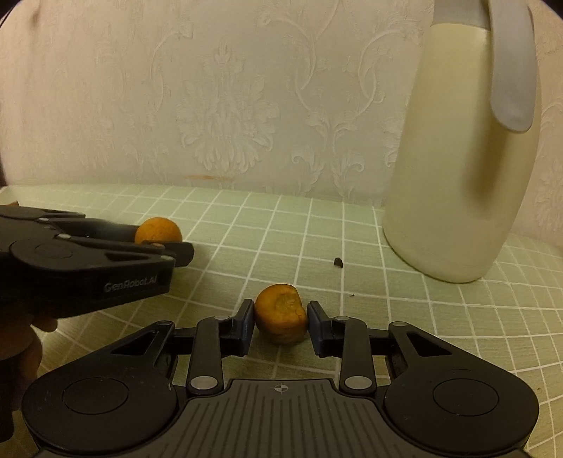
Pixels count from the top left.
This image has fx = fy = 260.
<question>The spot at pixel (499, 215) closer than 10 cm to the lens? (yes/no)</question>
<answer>No.</answer>
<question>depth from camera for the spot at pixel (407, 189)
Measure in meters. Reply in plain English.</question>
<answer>The camera sees the spot at pixel (407, 189) at a depth of 0.205 m.</answer>
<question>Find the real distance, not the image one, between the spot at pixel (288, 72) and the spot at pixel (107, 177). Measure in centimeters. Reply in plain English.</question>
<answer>The straight-line distance between the spot at pixel (288, 72) and the spot at pixel (107, 177) is 35.1 cm.</answer>
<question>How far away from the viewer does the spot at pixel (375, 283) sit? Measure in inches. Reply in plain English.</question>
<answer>The distance from the camera to the spot at pixel (375, 283) is 8.2 in.</answer>
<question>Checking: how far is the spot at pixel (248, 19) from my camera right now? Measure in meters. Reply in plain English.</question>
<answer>Looking through the camera, the spot at pixel (248, 19) is about 0.216 m away.</answer>
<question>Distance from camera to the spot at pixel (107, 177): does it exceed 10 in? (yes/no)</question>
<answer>Yes.</answer>
